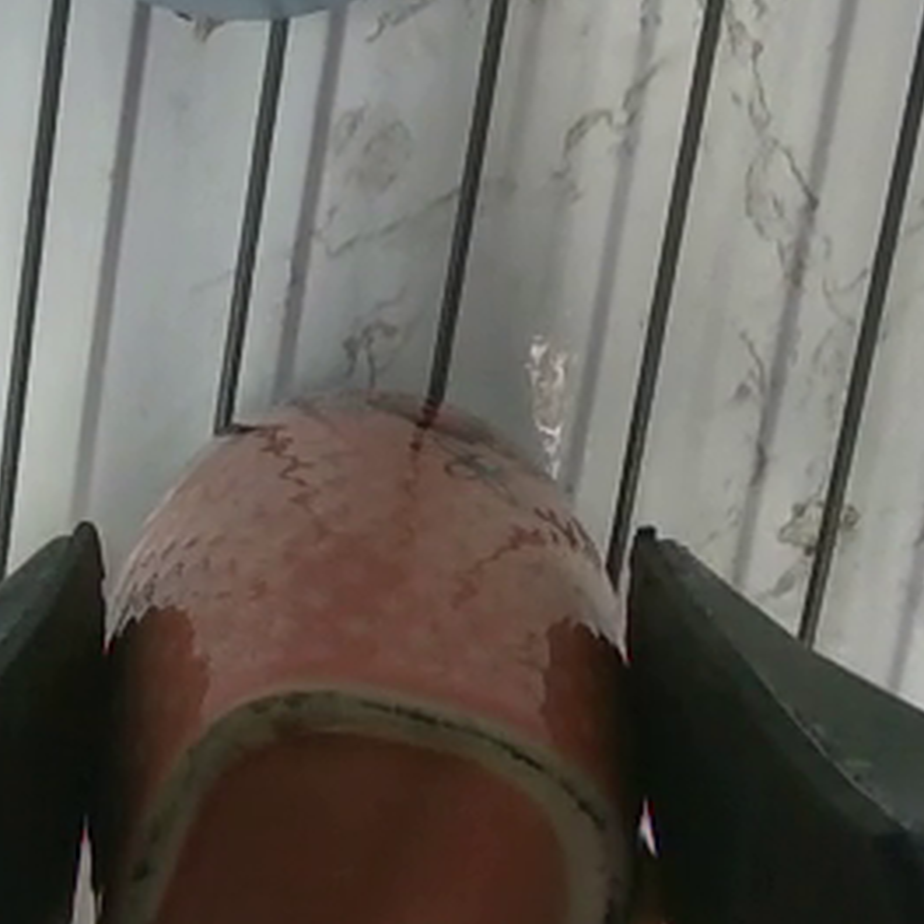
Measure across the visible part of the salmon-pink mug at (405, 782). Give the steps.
Real size ≈ 4.6 cm
Edge pixels: (106, 782), (628, 782)
Size in the image = 628 − 106 = 522 px
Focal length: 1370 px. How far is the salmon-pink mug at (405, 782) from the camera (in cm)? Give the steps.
Distance from the camera = focal length × real size ÷ size in the image = 1370 × 4.6 ÷ 522 = 12.1 cm
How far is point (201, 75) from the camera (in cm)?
21.2
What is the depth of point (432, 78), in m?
0.213
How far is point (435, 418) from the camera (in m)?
0.176
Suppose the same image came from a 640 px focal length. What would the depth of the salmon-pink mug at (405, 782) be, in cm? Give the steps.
Distance from the camera = focal length × real size ÷ size in the image = 640 × 4.6 ÷ 522 = 5.6 cm
